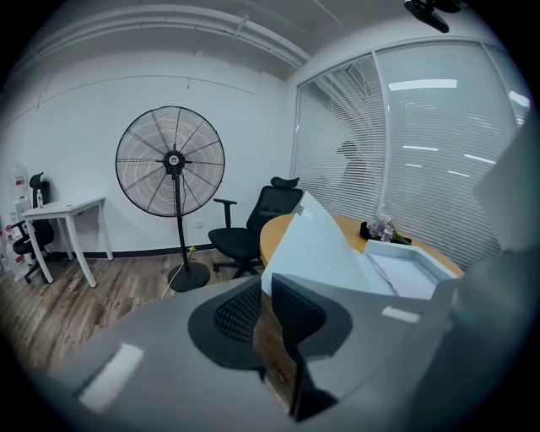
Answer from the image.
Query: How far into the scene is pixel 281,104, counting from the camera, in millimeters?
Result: It's 1486 millimeters away.
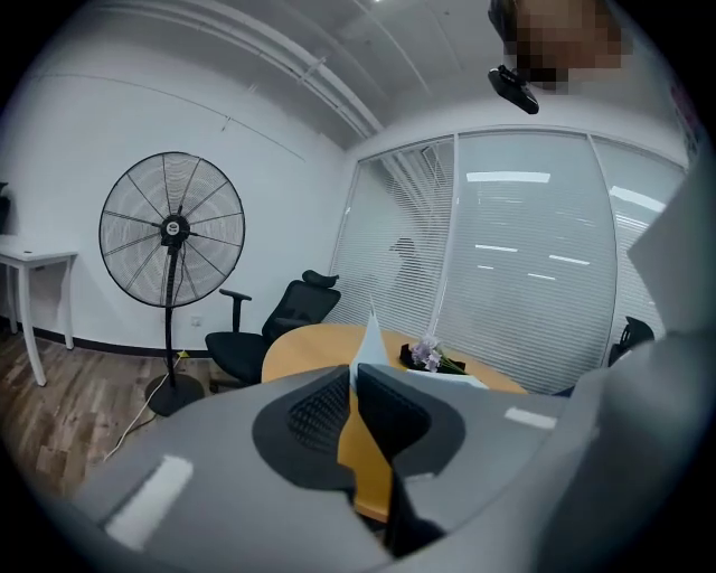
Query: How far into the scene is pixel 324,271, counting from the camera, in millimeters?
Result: It's 1829 millimeters away.
